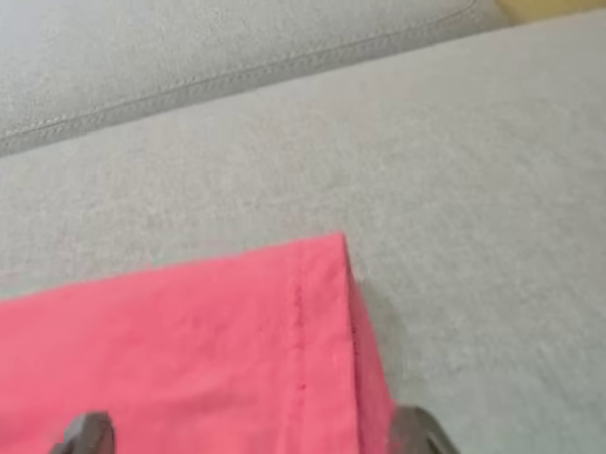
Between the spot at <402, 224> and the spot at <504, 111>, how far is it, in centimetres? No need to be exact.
I'd say 9 centimetres.
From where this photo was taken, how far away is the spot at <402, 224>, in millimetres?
It's 228 millimetres away.
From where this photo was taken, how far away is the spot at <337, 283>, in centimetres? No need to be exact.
About 18 centimetres from the camera.
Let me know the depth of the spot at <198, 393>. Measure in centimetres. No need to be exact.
I'd say 15 centimetres.
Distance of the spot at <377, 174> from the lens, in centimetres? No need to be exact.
It's roughly 26 centimetres from the lens.
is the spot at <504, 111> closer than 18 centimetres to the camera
No
